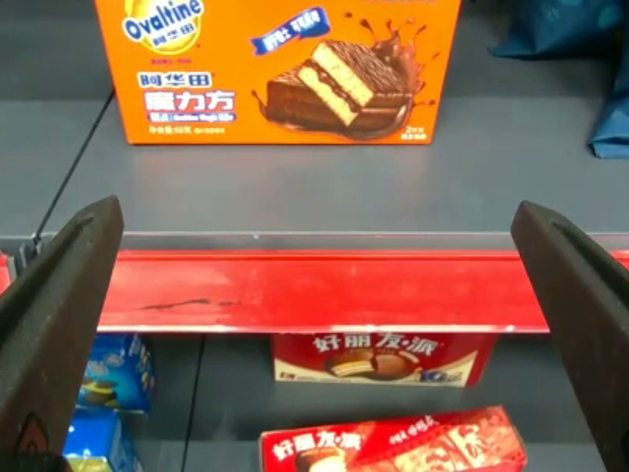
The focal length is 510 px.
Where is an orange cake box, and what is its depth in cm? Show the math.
Pixel: (280, 44)
Opposite edges: (105, 46), (451, 46)
Apparent size = 451 - 105 = 346 px
Actual size: about 18.5 cm
Depth = focal length * actual size / apparent size = 510 * 18.5 / 346 = 27.3 cm
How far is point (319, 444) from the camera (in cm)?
48.4
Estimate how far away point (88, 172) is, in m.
0.28
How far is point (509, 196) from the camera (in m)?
0.27
